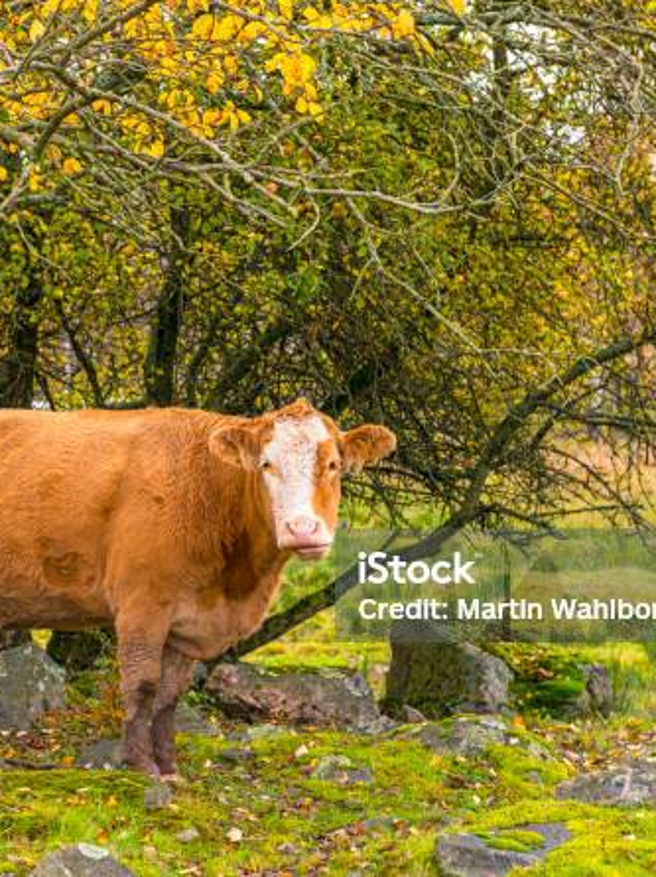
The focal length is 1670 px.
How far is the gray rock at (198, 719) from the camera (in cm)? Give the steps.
Opposite edges: (175, 724), (219, 724)
Real size ≈ 36.0 cm
Apparent size = 219 - 175 = 44 px
Depth = focal length × real size / apparent size = 1670 × 36.0 / 44 = 1366.4 cm
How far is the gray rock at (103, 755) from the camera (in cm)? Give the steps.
Opposite edges: (77, 755), (123, 755)
Real size ≈ 32.6 cm
Apparent size = 123 - 77 = 46 px
Depth = focal length × real size / apparent size = 1670 × 32.6 / 46 = 1183.5 cm
